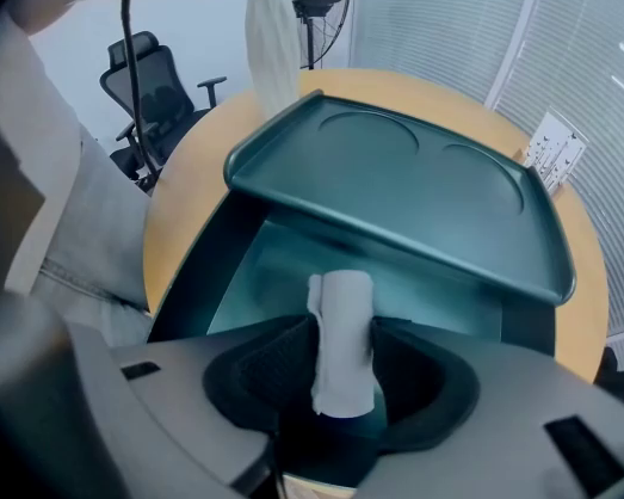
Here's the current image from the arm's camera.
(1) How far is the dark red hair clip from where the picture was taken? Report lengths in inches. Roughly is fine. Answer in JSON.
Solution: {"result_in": null}
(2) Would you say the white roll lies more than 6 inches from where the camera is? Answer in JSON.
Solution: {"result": false}
